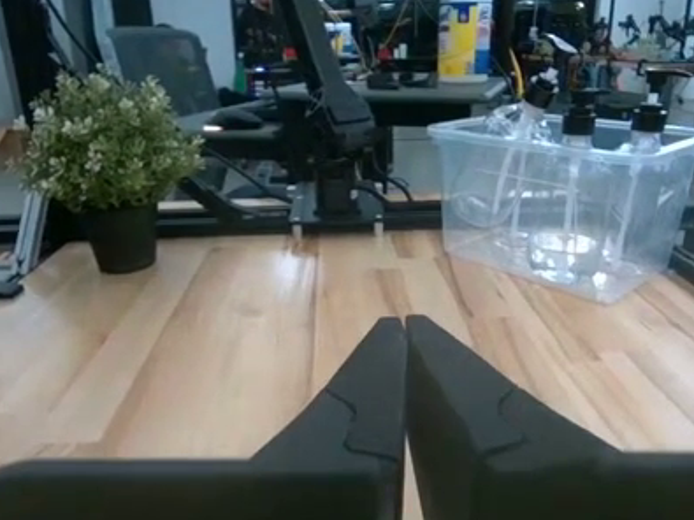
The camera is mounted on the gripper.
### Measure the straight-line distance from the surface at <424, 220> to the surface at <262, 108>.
0.605 m

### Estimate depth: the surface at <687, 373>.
0.432 m

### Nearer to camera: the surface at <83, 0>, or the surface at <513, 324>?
the surface at <513, 324>

